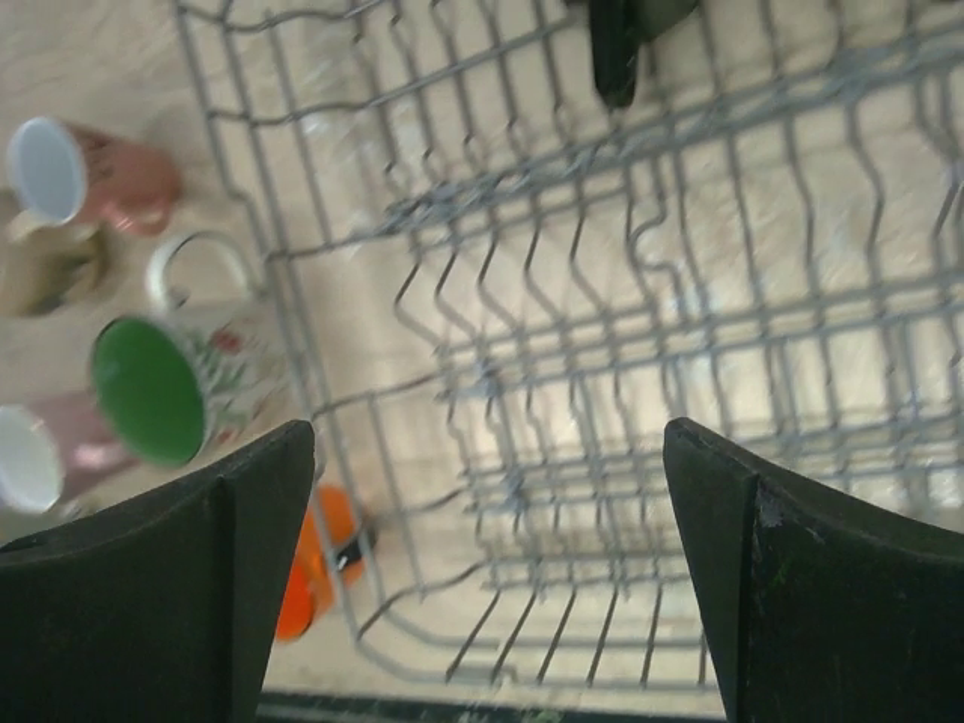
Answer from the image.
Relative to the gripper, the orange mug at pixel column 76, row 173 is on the left.
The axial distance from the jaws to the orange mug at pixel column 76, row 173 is 0.26 metres.
